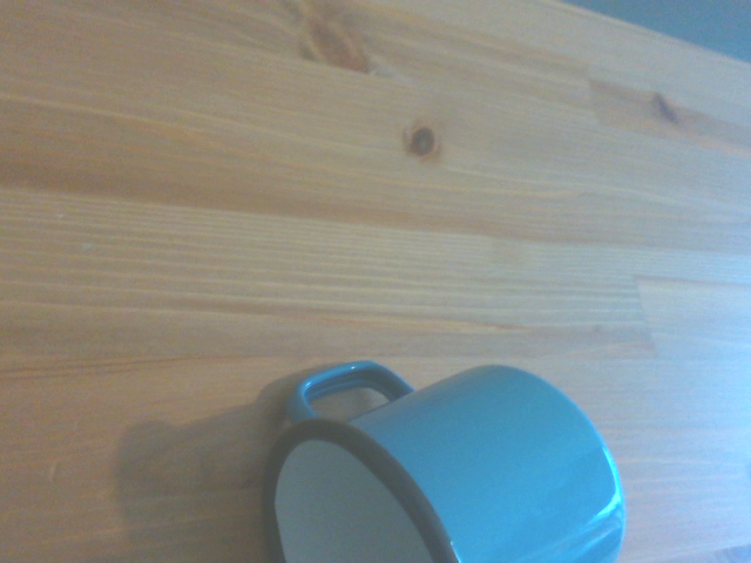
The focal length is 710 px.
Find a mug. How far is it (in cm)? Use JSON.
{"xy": [469, 468], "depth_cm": 19.0}
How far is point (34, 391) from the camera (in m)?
0.22
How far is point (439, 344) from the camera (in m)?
0.30
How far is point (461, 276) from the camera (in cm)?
32.2
